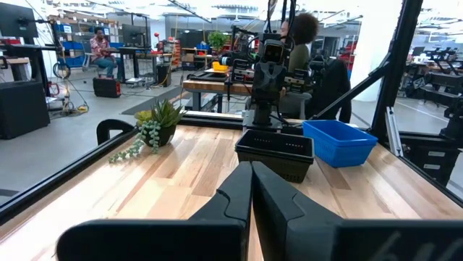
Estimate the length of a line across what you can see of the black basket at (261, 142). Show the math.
True size ≈ 15.0 cm
Edge pixels: (236, 151), (312, 161)
Size in pixels = √((312 − 236)² + (161 − 151)²) = 77 px
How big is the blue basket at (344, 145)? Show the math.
True size ≈ 16.1 cm
Edge pixels: (303, 129), (366, 157)
Size in pixels = √((366 − 303)² + (157 − 129)²) = 69 px
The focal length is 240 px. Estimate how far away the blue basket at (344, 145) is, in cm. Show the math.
Distance = focal length × true size / size in pixels = 240 × 16.1 / 69 = 56.0 cm
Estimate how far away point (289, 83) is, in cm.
58.7
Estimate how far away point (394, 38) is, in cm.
64.8
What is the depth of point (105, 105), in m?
3.876
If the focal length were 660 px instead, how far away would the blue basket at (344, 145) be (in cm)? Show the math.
Distance = focal length × true size / size in pixels = 660 × 16.1 / 69 = 154.0 cm
